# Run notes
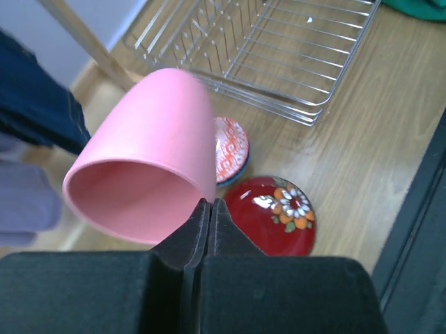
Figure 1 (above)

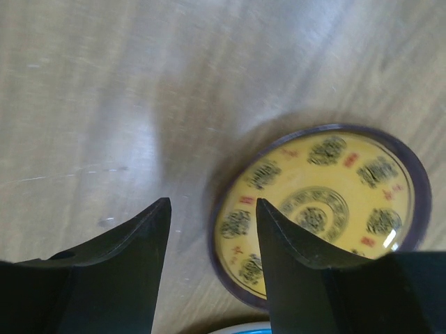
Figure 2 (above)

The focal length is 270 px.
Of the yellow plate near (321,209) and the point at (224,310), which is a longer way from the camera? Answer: The point at (224,310) is the more distant one.
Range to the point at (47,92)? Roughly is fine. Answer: Approximately 6 in.
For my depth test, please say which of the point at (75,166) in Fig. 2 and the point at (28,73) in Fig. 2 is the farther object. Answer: The point at (75,166) in Fig. 2 is further away.
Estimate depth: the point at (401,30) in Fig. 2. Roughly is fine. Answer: Its depth is about 6 in.
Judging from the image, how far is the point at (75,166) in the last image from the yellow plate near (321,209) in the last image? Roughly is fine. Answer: I get 6 in.
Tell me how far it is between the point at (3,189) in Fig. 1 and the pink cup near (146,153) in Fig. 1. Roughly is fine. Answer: That's roughly 15 in.
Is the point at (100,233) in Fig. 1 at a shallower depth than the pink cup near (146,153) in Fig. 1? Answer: no
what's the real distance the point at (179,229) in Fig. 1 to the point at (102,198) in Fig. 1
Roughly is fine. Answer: Estimated: 3 in.
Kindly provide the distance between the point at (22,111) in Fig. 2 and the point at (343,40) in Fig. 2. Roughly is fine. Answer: approx 7 in
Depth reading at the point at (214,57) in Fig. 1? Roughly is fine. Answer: 23 in, roughly.
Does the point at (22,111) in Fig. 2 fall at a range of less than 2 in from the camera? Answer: no
